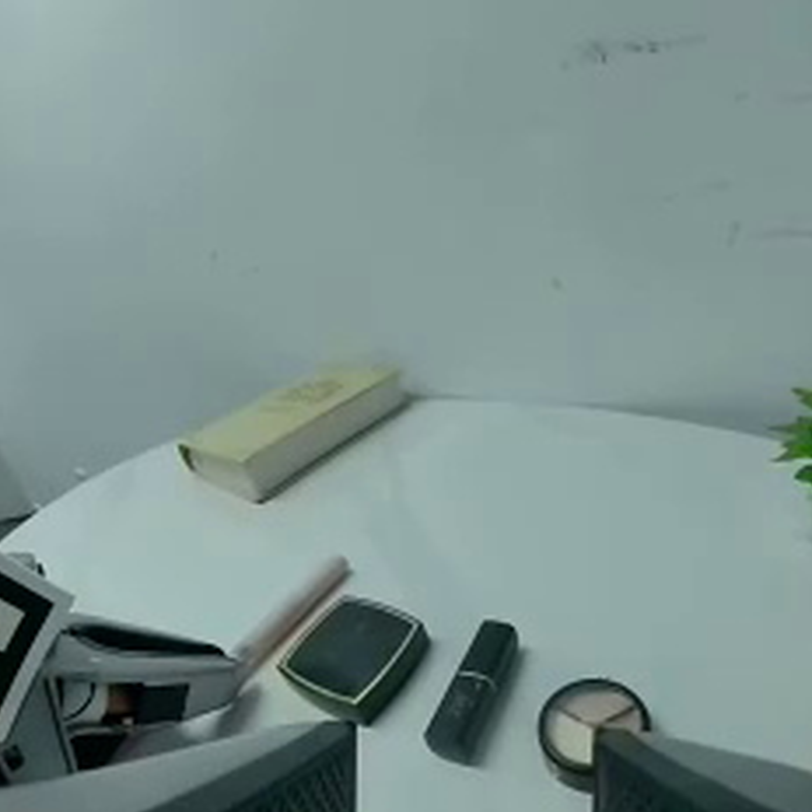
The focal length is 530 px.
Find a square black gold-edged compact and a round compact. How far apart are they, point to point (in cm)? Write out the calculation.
Square black gold-edged compact: pixel (355, 659), depth: about 27.3 cm
Round compact: pixel (589, 708), depth: about 22.9 cm
Difference in the image plane: about 11.8 cm
Depth difference = 27.3 - 22.9 = 4.4 cm
Straight-line distance = sqrt(difference in the image plane^2 + depth difference^2) = sqrt(11.8^2 + 4.4^2) = 12.6 cm
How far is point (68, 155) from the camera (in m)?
0.729
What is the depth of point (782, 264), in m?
0.373
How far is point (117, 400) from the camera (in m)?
1.096
